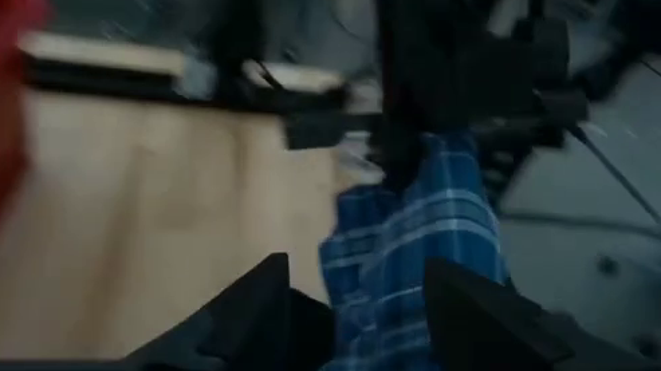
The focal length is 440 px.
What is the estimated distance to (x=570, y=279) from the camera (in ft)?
5.949

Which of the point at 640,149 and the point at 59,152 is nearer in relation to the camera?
the point at 59,152

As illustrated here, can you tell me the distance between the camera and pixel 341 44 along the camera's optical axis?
3236 millimetres

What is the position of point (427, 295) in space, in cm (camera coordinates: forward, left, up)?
(10.2, -2.3, -2.6)

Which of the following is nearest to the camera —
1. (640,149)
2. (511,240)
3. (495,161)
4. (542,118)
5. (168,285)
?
(542,118)

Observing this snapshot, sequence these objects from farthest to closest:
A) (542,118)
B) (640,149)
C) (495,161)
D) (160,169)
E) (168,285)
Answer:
(640,149) → (495,161) → (160,169) → (168,285) → (542,118)

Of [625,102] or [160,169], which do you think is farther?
[625,102]

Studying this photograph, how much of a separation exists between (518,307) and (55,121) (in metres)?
0.696

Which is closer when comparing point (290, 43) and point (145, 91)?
point (145, 91)

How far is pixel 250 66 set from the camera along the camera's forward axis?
738 millimetres

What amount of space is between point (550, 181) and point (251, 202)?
2.200 meters

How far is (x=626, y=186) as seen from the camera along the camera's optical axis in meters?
2.477

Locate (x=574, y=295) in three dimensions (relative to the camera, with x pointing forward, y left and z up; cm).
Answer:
(175.1, -98.6, -44.5)

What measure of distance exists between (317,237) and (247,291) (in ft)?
1.536

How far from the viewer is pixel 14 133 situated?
17.79 inches

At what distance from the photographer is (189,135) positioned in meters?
0.652

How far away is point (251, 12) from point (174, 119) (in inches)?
7.89

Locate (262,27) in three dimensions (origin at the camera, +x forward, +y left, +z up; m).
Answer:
(0.682, 0.107, 0.246)

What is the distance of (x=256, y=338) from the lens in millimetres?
69

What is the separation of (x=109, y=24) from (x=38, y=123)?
2544 mm

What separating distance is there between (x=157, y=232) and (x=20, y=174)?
17.6 cm

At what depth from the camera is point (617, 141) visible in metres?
2.908

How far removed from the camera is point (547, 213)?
213.4 centimetres
